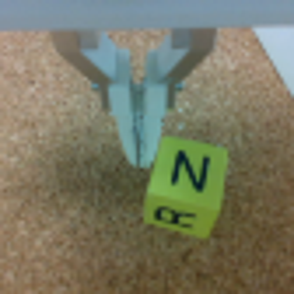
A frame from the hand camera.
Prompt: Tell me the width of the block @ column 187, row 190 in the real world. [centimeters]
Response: Approx. 3.4 cm.

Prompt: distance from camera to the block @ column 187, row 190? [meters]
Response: Approx. 0.169 m.

